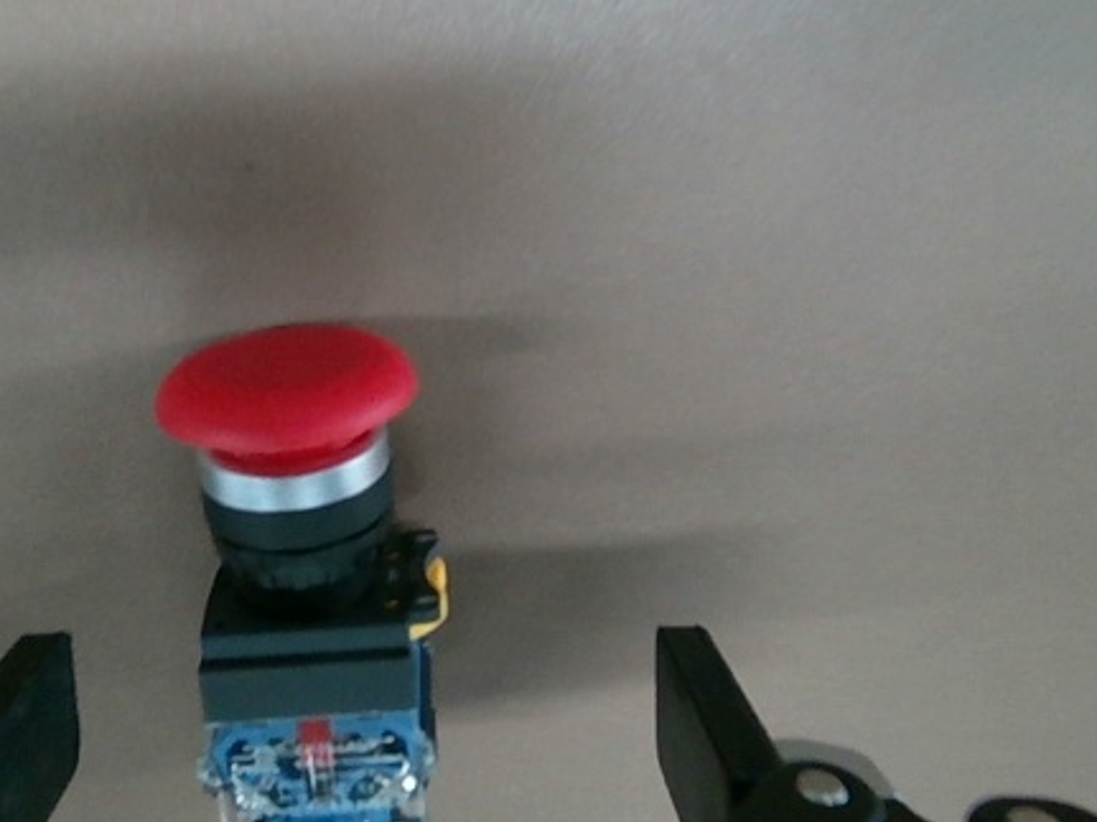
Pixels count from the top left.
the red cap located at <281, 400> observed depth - 0.148 m
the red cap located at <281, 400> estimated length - 0.041 m
